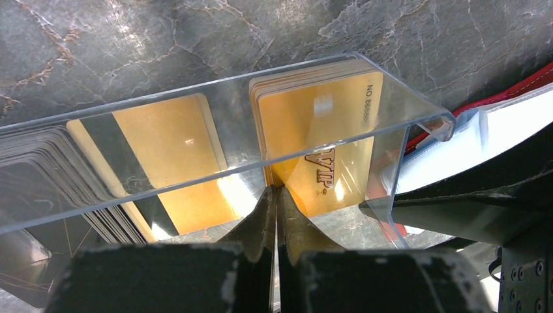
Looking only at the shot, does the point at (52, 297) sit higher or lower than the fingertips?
In the shot, the point at (52, 297) appears lower than the fingertips.
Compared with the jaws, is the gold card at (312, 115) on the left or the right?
Hmm, right.
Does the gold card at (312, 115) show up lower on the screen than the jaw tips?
No.
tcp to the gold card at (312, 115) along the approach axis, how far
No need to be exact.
Approx. 1 centimetre.
